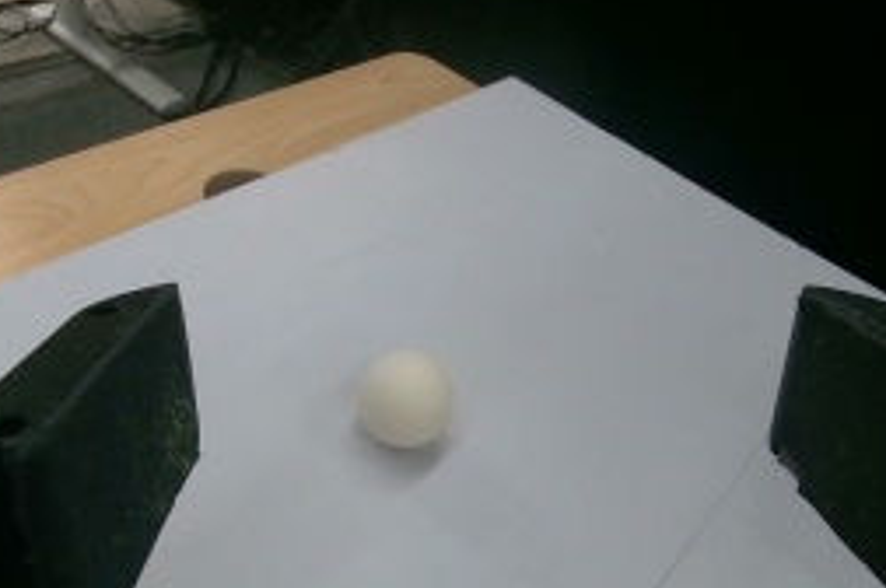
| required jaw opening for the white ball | 3.8 cm. |
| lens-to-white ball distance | 30.0 cm. |
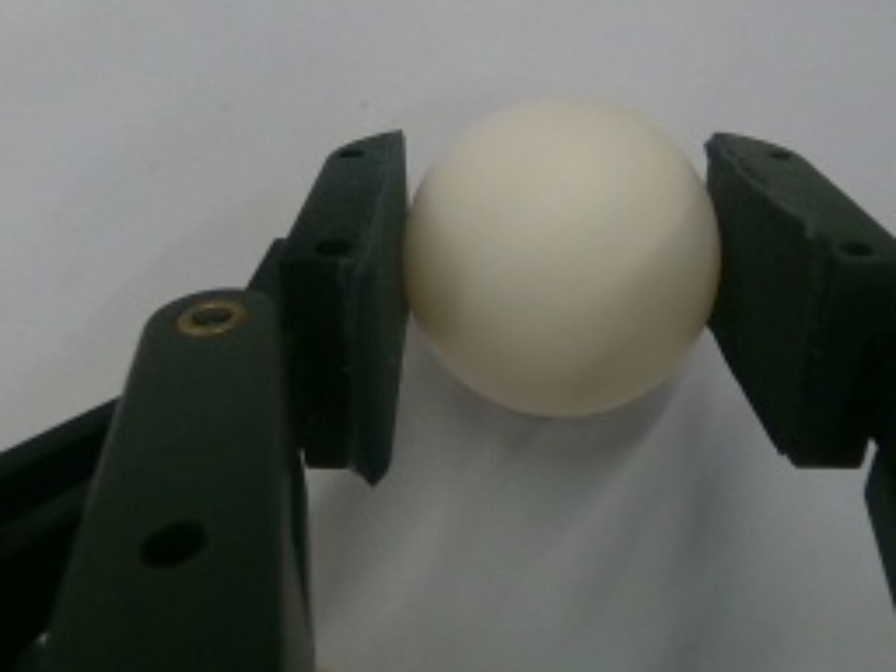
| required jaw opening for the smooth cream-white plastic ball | 3.6 cm. |
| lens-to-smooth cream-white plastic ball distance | 7.6 cm. |
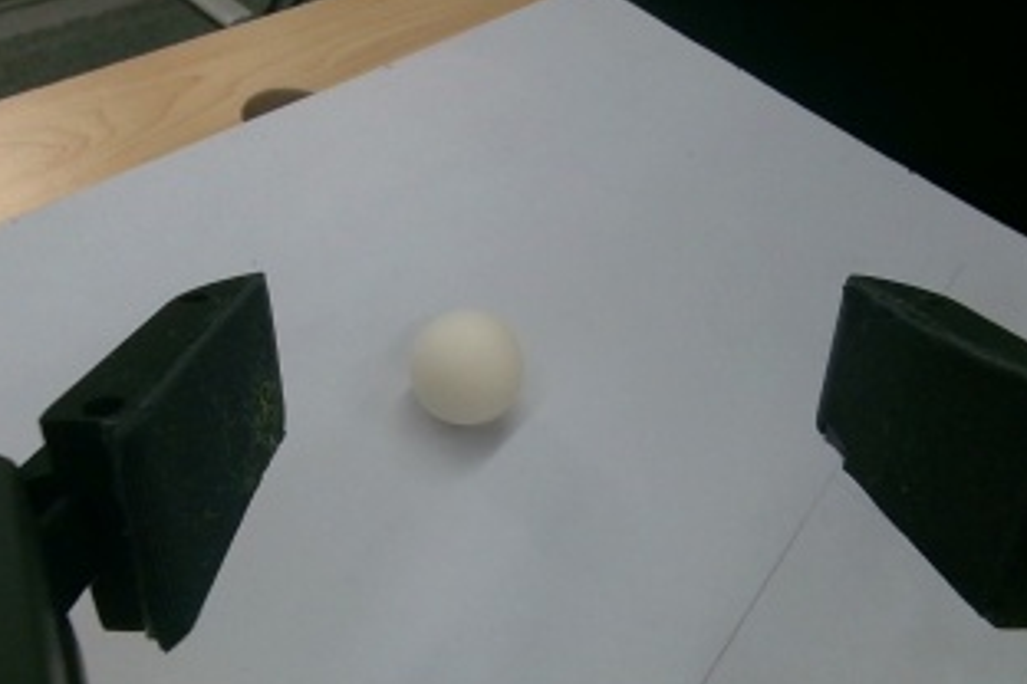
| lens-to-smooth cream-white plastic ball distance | 23.4 cm. |
